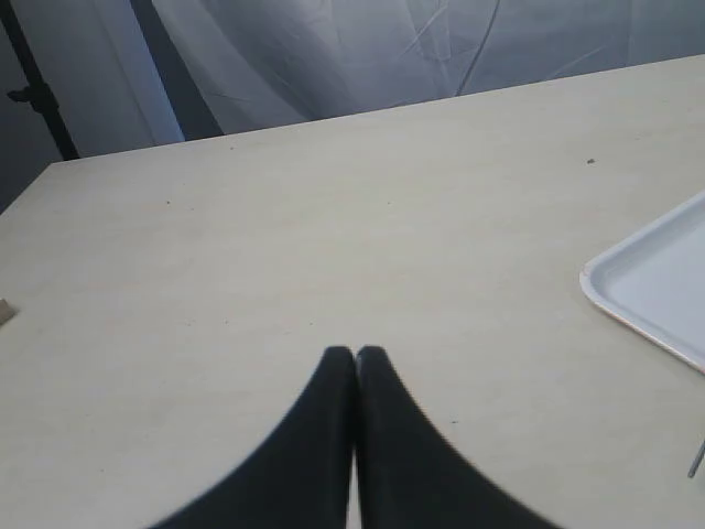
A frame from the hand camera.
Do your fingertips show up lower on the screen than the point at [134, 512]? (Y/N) N
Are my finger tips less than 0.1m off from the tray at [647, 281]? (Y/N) N
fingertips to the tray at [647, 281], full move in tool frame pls right 0.186m, down 0.074m, forward 0.214m
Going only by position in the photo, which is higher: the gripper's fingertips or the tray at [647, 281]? the tray at [647, 281]
